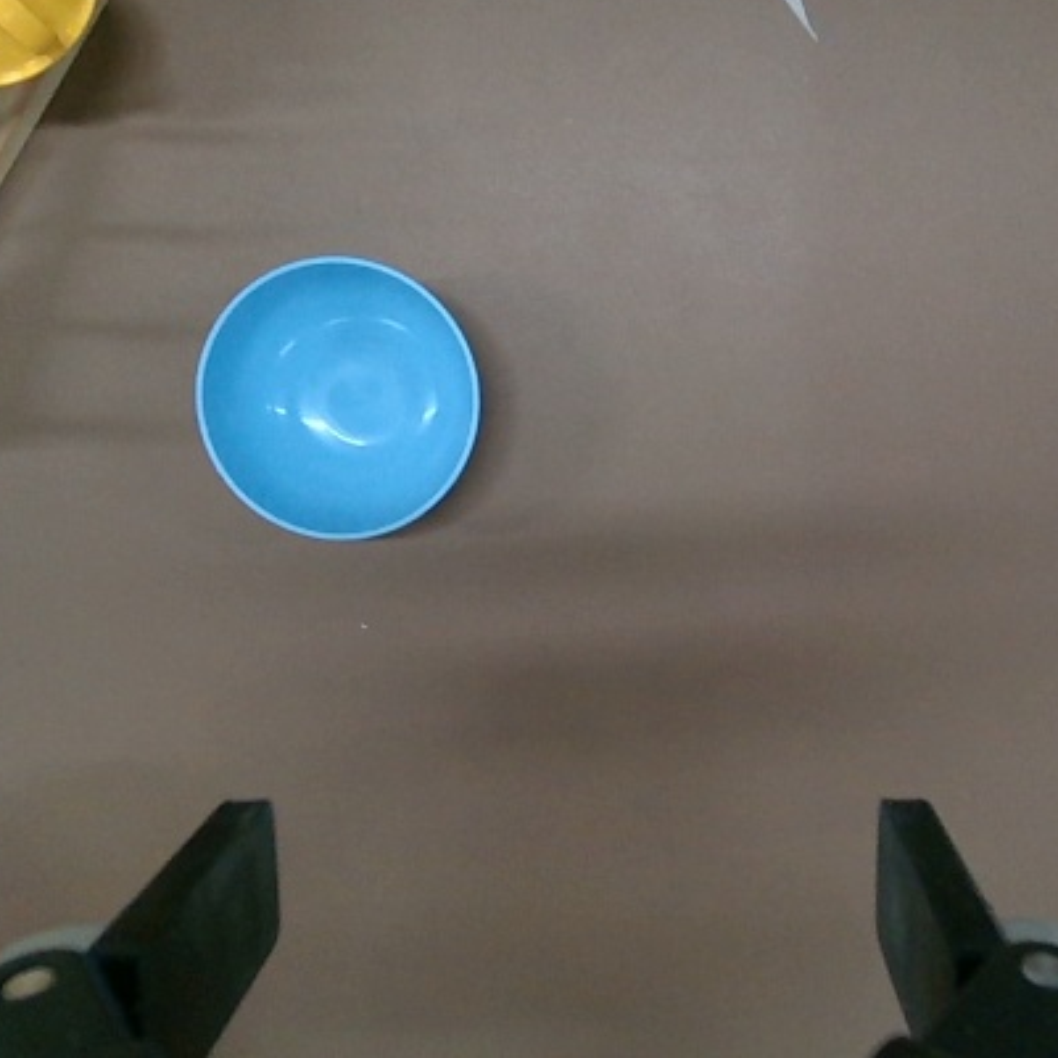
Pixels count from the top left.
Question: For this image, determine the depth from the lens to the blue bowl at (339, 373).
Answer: Roughly 51.8 cm from the viewpoint.

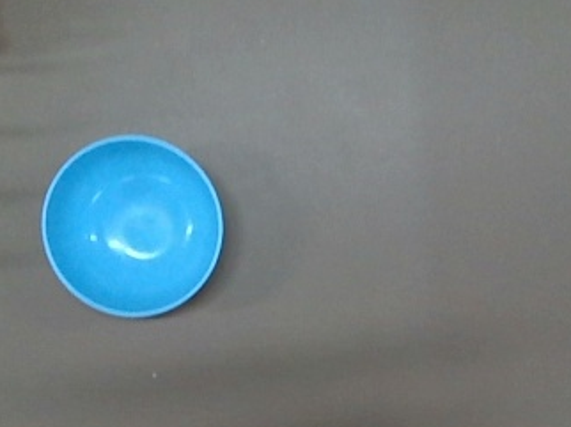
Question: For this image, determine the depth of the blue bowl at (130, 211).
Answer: Roughly 54.6 cm from the viewpoint.

